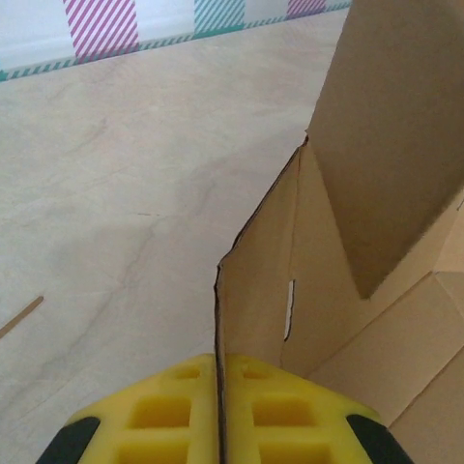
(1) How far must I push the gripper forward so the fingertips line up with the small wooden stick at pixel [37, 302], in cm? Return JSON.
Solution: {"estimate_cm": 14.0}
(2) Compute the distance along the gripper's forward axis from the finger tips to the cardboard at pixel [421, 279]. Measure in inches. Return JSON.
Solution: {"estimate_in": 6.2}
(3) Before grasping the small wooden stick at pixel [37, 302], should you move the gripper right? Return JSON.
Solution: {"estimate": false}
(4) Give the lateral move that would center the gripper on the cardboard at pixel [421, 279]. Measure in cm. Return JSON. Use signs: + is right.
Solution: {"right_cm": 14.4}
